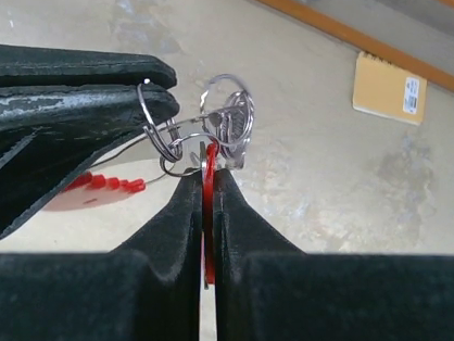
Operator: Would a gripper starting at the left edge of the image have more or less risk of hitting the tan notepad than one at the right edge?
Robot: less
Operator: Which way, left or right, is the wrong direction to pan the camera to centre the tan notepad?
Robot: left
